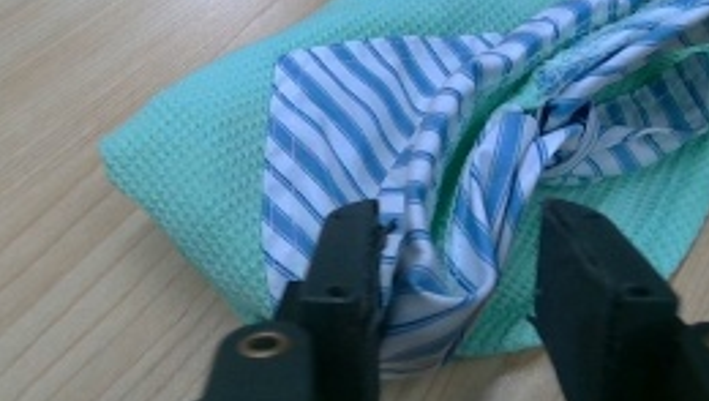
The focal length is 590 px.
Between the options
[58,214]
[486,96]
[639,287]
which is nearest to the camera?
[639,287]

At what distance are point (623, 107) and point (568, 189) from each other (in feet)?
0.088

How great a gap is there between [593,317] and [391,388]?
7.3 centimetres

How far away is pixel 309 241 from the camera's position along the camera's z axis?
124mm

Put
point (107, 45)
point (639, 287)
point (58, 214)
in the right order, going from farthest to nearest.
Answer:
point (107, 45), point (58, 214), point (639, 287)

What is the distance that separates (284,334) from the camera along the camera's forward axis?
0.072 metres

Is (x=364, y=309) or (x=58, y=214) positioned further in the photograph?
(x=58, y=214)

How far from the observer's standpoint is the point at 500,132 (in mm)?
123

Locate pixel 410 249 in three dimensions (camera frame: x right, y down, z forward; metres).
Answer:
(0.009, 0.008, 0.096)

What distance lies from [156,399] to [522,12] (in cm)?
14.5

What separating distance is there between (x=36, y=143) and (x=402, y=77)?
0.115 meters

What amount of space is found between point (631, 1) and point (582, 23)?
0.51 inches

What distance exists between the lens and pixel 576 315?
82mm

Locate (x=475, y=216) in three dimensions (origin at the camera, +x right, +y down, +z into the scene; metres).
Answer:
(0.023, 0.003, 0.109)

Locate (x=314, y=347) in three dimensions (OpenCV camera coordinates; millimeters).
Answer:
(-5, 18, 73)

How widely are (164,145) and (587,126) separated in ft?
0.337

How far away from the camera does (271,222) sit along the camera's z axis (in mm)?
134

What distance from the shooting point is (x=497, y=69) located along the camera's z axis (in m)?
0.120

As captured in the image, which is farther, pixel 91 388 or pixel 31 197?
pixel 31 197

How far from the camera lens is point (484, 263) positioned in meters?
0.100

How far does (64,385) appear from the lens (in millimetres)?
148

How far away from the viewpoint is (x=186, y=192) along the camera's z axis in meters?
0.141

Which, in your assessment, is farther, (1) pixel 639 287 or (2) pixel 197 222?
(2) pixel 197 222
